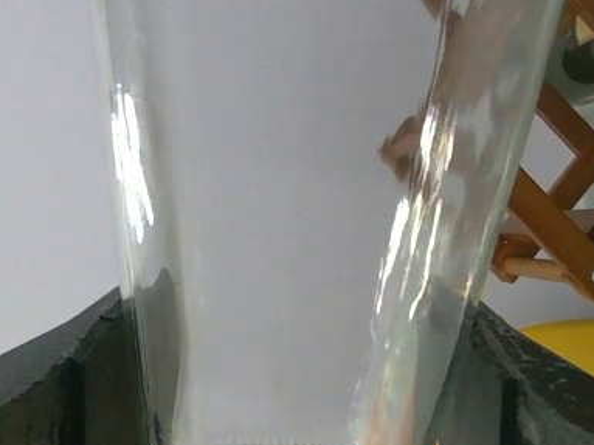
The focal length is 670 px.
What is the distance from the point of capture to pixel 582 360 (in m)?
0.395

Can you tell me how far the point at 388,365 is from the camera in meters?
0.144

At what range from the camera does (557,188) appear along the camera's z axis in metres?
0.451

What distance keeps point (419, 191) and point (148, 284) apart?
0.189 ft

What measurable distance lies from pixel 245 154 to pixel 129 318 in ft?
0.120

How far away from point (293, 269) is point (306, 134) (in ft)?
0.092

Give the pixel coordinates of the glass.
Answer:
(279, 146)

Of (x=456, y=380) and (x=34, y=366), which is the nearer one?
(x=34, y=366)

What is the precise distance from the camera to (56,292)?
608 mm

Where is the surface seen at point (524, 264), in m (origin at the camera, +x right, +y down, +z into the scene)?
(0.147, 0.027, 0.424)

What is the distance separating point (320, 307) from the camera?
0.461 feet

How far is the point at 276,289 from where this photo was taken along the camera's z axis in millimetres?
138

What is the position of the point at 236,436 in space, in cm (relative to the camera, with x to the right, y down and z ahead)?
(-1.3, 4.7, 14.8)

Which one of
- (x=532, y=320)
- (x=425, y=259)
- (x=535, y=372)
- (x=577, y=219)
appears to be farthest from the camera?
(x=532, y=320)

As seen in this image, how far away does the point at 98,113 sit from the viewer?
2.026 ft

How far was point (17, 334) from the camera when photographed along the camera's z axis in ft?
1.977

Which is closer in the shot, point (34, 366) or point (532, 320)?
point (34, 366)

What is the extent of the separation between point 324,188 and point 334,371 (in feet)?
0.134
